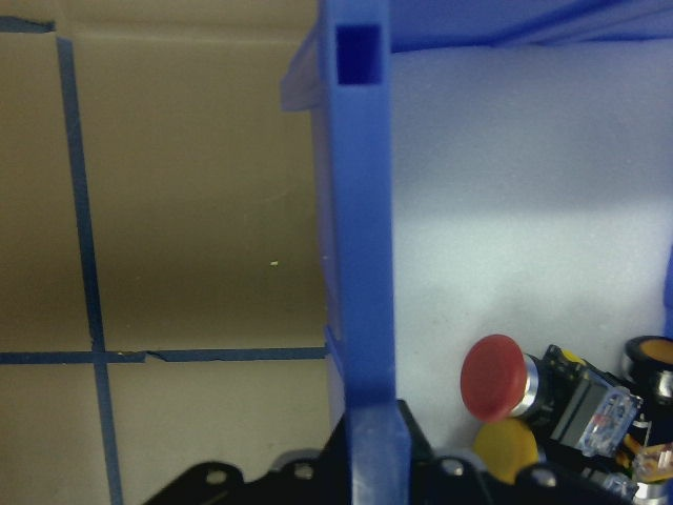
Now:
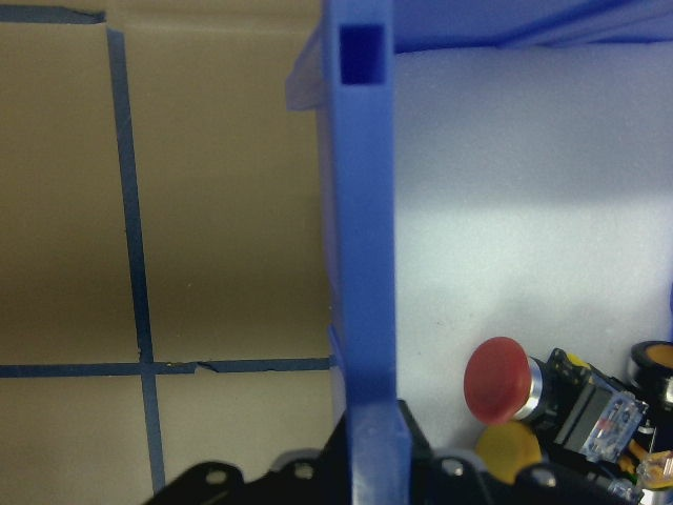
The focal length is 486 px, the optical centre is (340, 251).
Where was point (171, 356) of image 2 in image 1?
[122, 345]
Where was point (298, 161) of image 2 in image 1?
[239, 161]
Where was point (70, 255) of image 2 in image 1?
[25, 249]
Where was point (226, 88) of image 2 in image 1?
[169, 93]
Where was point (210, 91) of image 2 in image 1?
[154, 95]
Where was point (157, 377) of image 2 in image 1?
[108, 365]
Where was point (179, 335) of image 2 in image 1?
[129, 325]
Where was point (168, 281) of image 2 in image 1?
[118, 274]
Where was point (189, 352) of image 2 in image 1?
[139, 342]
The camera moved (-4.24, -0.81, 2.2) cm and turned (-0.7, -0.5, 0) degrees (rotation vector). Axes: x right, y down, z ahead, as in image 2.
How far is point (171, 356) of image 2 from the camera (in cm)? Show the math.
Match in image 1: (122, 345)
Lens distortion: small
Corrected for the turn = (122, 345) rotated by (0.7, 0.5, 0) degrees = (128, 339)
Disparity in x = 128 - 171 = -43 px
Pixels from centre = 128 - 340 = -212 px
Depth = (focal length * move right - pixels from centre * move ahead) / disparity = (486 * (-4.24) - (-212) * 2.2) / (-43) = (-2060.64 - (-466.4)) / (-43) = -1594.24 / (-43) = 37.1 cm
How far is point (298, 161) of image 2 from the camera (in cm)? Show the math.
Match in image 1: (239, 161)
Lens distortion: small
Corrected for the turn = (239, 161) rotated by (0.7, 0.5, 0) degrees = (243, 155)
Disparity in x = 243 - 298 = -55 px
Pixels from centre = 243 - 340 = -97 px
Depth = (focal length * move right - pixels from centre * move ahead) / disparity = (486 * (-4.24) - (-97) * 2.2) / (-55) = (-2060.64 - (-213.4)) / (-55) = -1847.24 / (-55) = 33.6 cm
